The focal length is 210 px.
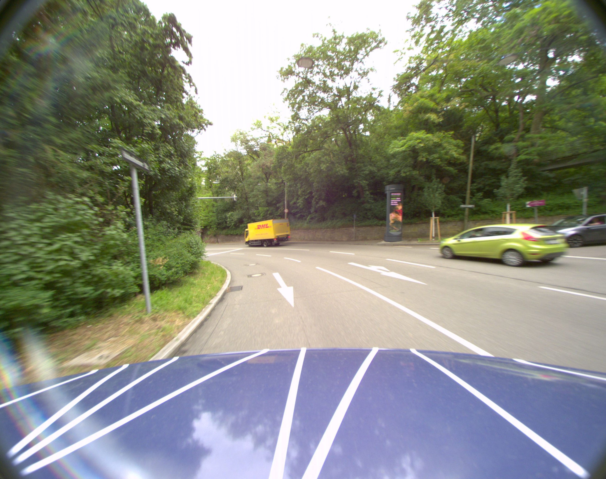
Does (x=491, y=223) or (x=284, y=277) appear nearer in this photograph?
(x=284, y=277)

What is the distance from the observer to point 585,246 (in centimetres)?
597

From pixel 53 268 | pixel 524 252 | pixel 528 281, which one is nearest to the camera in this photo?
pixel 53 268

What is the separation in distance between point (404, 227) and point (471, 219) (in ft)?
17.8

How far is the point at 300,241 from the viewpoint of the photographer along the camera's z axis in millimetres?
29271

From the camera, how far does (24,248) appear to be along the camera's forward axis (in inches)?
117

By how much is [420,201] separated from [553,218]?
364 inches

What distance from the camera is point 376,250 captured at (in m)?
15.5

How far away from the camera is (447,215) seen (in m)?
20.0

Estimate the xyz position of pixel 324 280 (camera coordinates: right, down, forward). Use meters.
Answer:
(0.77, 1.42, 7.90)

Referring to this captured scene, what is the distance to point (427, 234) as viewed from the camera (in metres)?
20.4

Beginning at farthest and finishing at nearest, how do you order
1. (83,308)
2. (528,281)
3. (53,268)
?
(528,281) → (83,308) → (53,268)

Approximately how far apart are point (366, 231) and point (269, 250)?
10.7 meters

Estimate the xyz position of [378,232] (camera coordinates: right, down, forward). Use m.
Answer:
(7.86, -1.03, 22.56)

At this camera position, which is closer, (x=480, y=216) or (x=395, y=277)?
(x=395, y=277)

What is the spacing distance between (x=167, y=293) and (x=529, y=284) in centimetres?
982

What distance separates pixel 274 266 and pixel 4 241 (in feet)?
33.2

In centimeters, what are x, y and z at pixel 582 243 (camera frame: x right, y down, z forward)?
(788, 4, 603)

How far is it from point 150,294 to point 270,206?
30.7 m

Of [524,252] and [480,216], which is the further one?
[480,216]

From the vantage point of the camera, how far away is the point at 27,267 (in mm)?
2829

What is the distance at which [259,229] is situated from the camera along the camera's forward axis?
27312mm

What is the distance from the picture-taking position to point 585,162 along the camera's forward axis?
1933 cm
